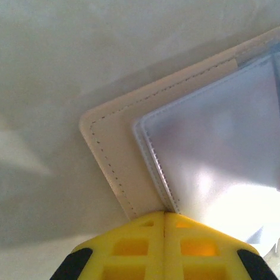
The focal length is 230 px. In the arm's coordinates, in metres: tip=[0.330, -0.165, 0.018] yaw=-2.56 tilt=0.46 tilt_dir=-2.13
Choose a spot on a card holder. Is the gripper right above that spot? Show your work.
Card holder: at (104, 152)
Spot straight below the gripper: (159, 218)
Offset right in the image ~ -0.021 m
Offset up in the image ~ 0.033 m
Image right, in the arm's axes = (cos(yaw), sin(yaw)) = (cos(-2.56), sin(-2.56)) = (-0.836, -0.549)
Image up, in the arm's axes = (-sin(yaw), cos(yaw)) = (0.549, -0.836)
Move = offset right * image right + offset up * image up = -0.021 * (-0.836, -0.549) + 0.033 * (0.549, -0.836) = (0.036, -0.016) m
Target = tip + move = (0.330, -0.165) + (0.036, -0.016) = (0.366, -0.181) m
Distance to move = sqrt(0.036**2 + (-0.016)**2) = 0.039 m
Lined up (within 0.02 m)? 0.039 >= 0.02, so no
